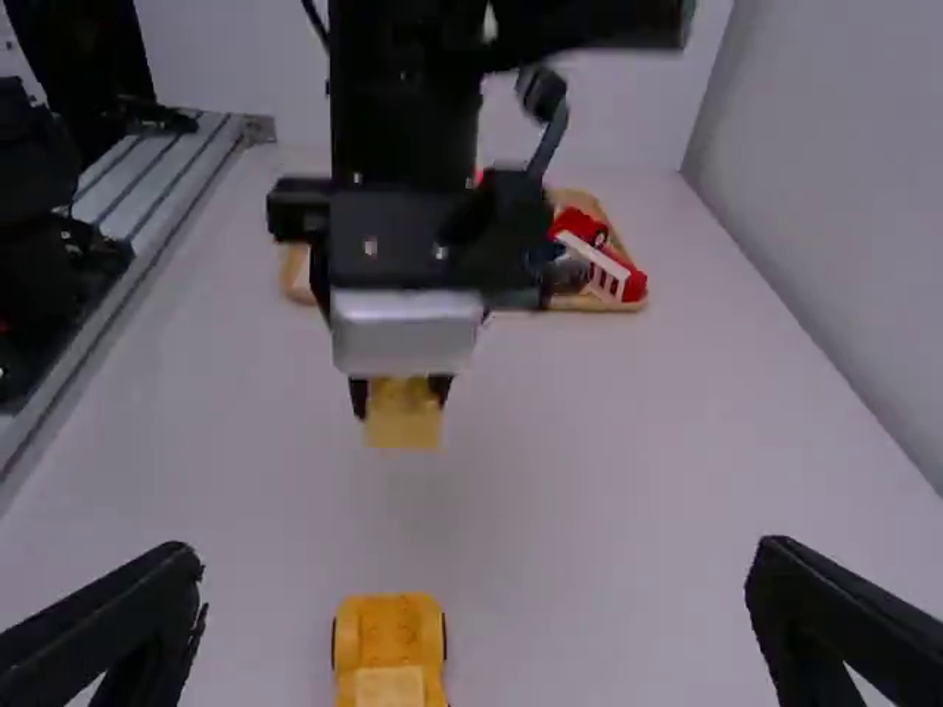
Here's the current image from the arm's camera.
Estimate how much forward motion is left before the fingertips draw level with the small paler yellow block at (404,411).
Roughly 14.7 centimetres.
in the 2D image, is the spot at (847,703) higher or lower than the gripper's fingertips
In the 2D image, the spot at (847,703) appears lower than the gripper's fingertips.
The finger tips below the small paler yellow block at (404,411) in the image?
Yes.
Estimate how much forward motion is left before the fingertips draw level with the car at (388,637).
Roughly 13.8 centimetres.
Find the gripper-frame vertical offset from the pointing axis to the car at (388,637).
In the end effector's frame, the vertical correction needed to align with the car at (388,637) is 19.1 centimetres down.
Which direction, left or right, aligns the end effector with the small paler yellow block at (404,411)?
That's left.
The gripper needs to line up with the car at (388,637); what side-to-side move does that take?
About 4.6 centimetres to the left.
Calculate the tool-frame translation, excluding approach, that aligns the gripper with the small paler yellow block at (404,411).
Move the gripper 3.1 centimetres to the left and 5.7 centimetres down.
